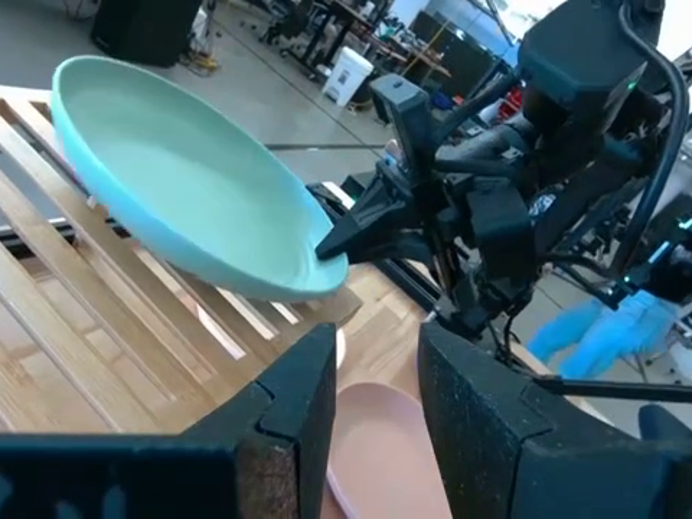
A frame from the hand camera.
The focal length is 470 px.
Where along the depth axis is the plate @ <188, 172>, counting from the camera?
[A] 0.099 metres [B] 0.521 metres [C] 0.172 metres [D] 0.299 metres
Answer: D
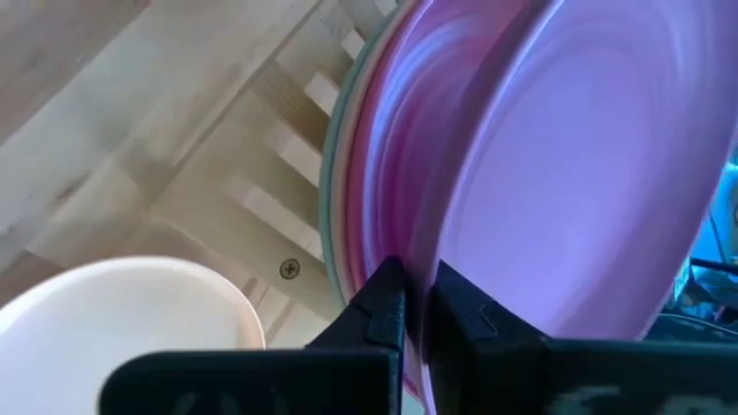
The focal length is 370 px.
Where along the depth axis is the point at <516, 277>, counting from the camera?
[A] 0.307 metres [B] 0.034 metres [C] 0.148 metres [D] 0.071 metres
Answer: C
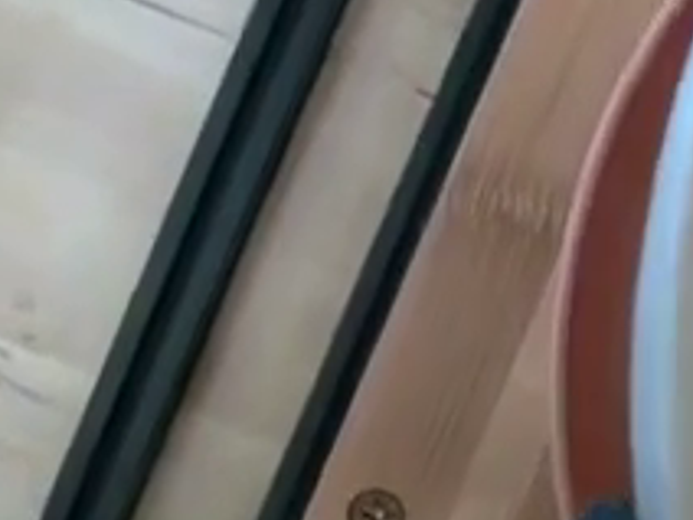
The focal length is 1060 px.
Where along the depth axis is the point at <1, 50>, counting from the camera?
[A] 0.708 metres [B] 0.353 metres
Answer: B
